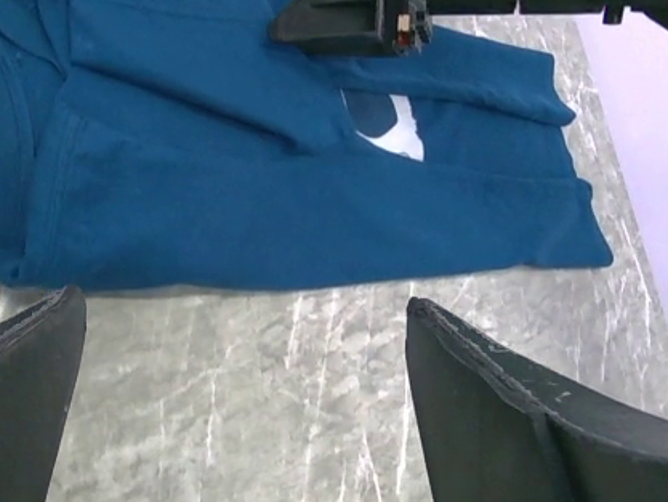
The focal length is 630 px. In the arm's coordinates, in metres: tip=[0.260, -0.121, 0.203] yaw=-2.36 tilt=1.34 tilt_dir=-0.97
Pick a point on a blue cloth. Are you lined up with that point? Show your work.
Blue cloth: pixel (169, 148)
Going straight down, the gripper lands at: (12, 397)
Offset right in the picture: about 0.062 m
Offset up in the picture: about 0.147 m
Picture right, in the arm's axes = (cos(yaw), sin(yaw)) = (cos(-2.36), sin(-2.36)) = (-0.710, -0.704)
Picture up, in the arm's axes = (-sin(yaw), cos(yaw)) = (0.704, -0.710)
Move = offset right * picture right + offset up * picture up = 0.062 * (-0.710, -0.704) + 0.147 * (0.704, -0.710) = (0.059, -0.148) m
Goal = tip + move = (0.260, -0.121) + (0.059, -0.148) = (0.319, -0.269) m
Distance to move = sqrt(0.059^2 + (-0.148)^2) = 0.159 m
Lined up (within 0.02 m)? 0.159 >= 0.02, so no
